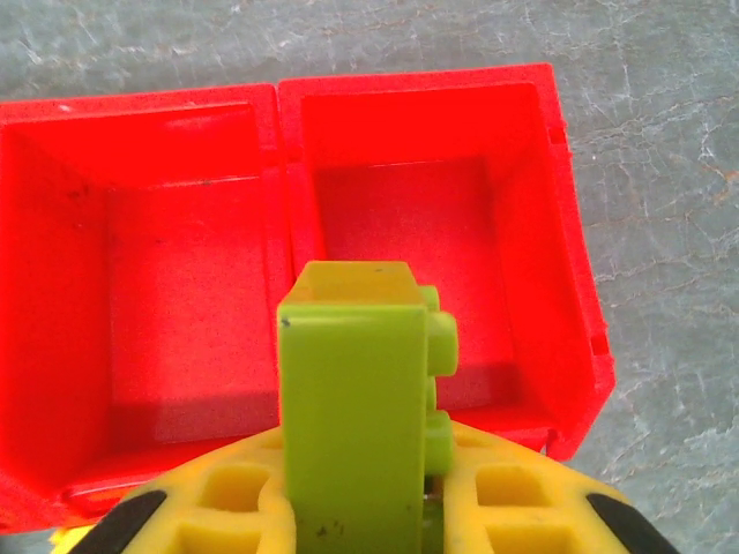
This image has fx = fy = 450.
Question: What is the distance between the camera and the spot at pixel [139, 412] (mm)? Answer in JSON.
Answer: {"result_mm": 237}

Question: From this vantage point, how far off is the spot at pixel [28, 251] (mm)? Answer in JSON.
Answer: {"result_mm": 190}

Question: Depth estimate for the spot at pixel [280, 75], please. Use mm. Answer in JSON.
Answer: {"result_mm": 274}

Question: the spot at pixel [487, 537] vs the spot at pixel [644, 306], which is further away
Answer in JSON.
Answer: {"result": "spot at pixel [644, 306]"}

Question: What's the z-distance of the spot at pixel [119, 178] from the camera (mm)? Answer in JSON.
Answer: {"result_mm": 243}

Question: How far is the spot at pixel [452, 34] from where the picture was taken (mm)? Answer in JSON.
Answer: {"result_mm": 283}

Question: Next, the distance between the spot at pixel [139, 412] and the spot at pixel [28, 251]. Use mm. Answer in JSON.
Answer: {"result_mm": 98}

